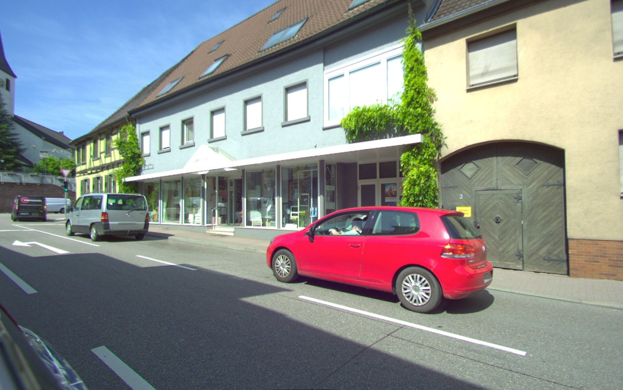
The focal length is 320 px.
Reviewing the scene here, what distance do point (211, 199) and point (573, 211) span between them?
14.1 meters

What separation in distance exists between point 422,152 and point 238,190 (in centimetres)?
1090

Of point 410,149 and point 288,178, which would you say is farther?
point 288,178

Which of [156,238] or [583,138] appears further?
[156,238]

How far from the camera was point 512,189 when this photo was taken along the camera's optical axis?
7.64 metres

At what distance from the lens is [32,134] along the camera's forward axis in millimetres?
56788

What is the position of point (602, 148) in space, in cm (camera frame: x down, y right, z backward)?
(-88, 586, -642)

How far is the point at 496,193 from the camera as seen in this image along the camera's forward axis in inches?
309

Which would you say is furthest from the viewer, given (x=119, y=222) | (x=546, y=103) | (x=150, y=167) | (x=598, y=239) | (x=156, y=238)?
(x=150, y=167)

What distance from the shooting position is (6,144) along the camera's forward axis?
1890 inches

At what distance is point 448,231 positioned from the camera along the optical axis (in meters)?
4.36

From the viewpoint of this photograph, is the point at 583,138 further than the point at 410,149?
No

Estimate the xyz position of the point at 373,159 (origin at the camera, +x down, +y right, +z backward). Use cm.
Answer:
(-116, 234, -1130)

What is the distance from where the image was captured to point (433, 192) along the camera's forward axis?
27.6 feet

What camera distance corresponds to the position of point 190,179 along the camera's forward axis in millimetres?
16334

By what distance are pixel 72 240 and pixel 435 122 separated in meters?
14.5

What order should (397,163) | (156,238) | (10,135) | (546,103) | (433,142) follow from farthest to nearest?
(10,135)
(156,238)
(397,163)
(433,142)
(546,103)

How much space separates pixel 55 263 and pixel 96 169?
762 inches

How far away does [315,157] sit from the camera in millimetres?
10263

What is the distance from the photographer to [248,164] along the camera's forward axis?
39.7 feet

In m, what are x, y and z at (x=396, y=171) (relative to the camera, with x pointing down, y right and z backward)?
(-0.76, 3.03, -11.00)

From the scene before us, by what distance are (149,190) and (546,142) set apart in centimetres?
1992

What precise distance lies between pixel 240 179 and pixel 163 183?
18.5 ft
